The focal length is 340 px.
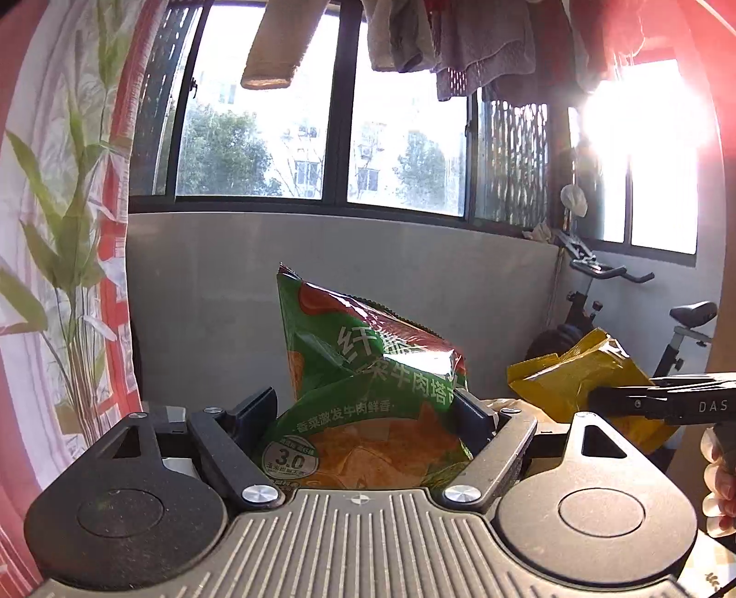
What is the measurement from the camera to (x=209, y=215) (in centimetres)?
120.2

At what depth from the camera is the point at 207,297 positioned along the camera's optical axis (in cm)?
125.5

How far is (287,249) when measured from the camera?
1.327 m

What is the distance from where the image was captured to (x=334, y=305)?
0.457ft

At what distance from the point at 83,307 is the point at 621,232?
2312mm

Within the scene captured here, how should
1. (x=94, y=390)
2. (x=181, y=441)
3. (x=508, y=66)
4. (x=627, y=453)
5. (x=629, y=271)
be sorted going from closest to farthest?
1. (x=627, y=453)
2. (x=181, y=441)
3. (x=94, y=390)
4. (x=508, y=66)
5. (x=629, y=271)

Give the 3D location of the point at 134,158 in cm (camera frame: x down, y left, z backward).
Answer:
(-68.1, 99.7, -117.5)

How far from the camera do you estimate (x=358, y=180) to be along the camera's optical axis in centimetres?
152.1

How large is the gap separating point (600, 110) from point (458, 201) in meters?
1.254

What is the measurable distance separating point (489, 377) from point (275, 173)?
5.021 feet

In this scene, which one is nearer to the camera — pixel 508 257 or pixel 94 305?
pixel 94 305

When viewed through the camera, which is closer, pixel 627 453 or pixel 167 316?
pixel 627 453

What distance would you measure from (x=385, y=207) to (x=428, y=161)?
14.00 inches

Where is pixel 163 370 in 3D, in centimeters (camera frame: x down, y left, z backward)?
(23.4, 80.9, -124.1)

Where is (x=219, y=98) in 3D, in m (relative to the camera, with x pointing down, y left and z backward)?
(-0.941, 0.619, -1.212)

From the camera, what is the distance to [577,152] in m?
1.775

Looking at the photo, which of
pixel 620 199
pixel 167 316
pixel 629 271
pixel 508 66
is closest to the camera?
pixel 508 66

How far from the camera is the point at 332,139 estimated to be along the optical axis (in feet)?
4.712

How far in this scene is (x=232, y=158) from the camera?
131.1 cm

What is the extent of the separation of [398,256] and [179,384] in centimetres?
109.2

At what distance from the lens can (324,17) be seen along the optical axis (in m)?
1.265

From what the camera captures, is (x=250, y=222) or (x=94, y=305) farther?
(x=250, y=222)

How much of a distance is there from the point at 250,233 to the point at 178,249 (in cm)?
29.1
